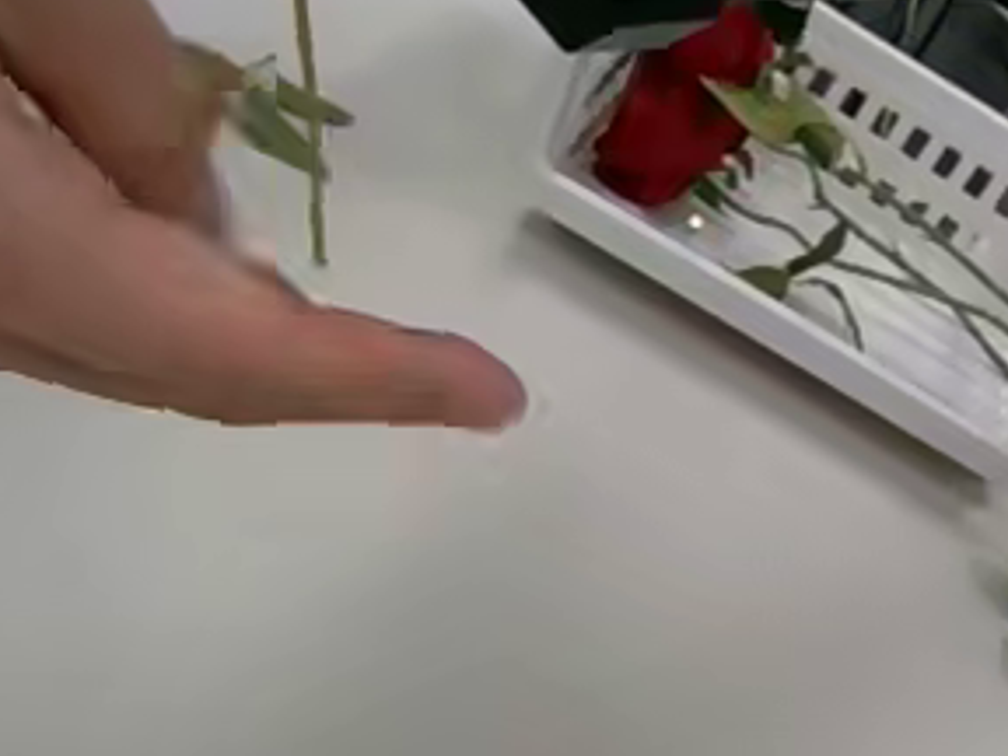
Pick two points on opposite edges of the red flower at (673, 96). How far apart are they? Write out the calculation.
Real size ≈ 7.2 cm
Edges: (630, 75), (742, 131)
Size in pixels = √((742 - 630)² + (131 - 75)²) = 125 px
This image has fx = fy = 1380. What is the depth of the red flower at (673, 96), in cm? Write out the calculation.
Distance = focal length · real size / size in pixels = 1380 · 7.2 / 125 = 79.5 cm
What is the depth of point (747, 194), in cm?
89.0
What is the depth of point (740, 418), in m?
0.722
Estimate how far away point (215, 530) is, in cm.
50.3
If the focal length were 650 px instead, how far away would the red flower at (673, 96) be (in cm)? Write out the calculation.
Distance = focal length · real size / size in pixels = 650 · 7.2 / 125 = 37.4 cm
